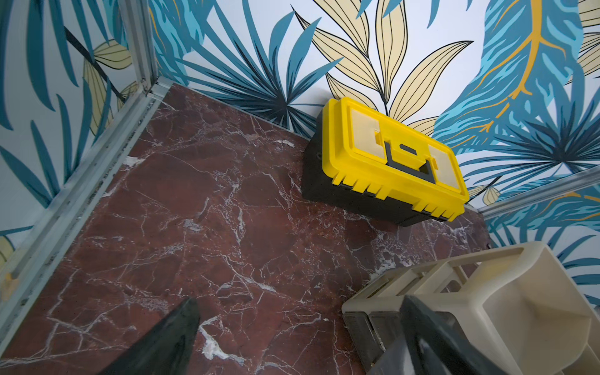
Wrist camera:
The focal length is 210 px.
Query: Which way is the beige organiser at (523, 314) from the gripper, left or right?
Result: The answer is right.
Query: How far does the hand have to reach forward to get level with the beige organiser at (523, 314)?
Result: Looks like 11.5 cm.
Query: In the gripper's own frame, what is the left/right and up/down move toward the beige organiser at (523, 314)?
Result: It's 30.0 cm to the right and 18.1 cm down.
